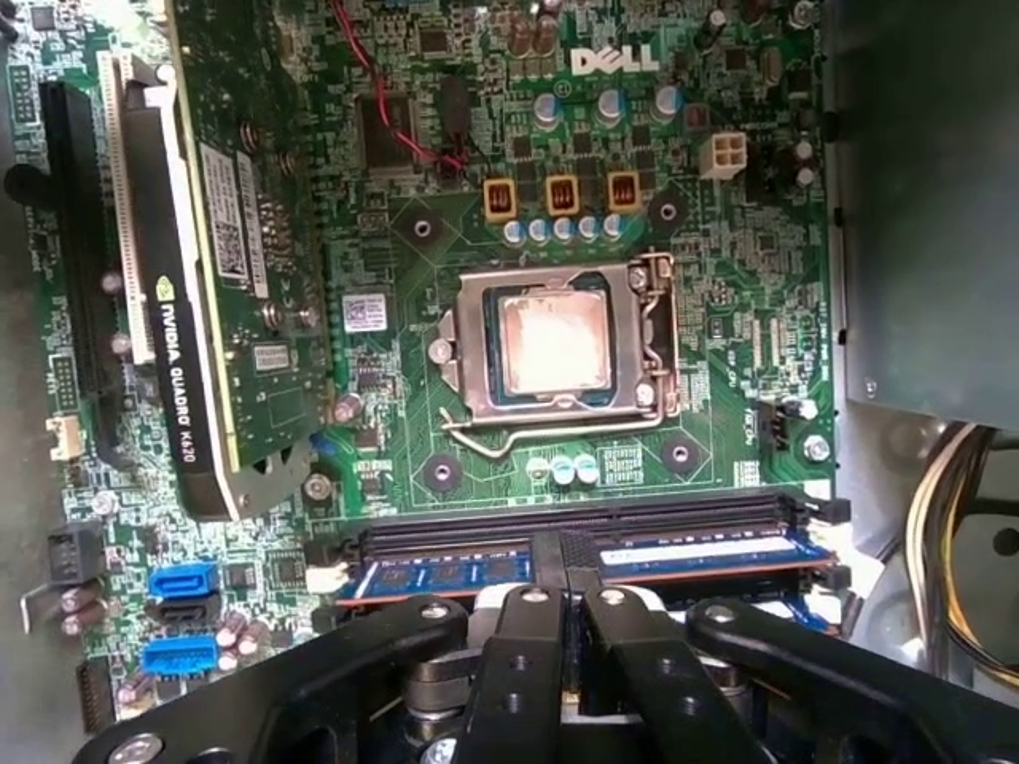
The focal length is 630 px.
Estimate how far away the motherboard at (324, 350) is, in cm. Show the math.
Physical span ≈ 24.3 cm
Edges: (46, 360), (831, 333)
Span in the image = √((831 - 46)² + (360 - 333)²) = 785 px
Depth = focal length × physical span / span in the image = 630 × 24.3 / 785 = 19.5 cm
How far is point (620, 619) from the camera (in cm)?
11.2
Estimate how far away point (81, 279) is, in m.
0.182
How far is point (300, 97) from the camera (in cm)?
18.7
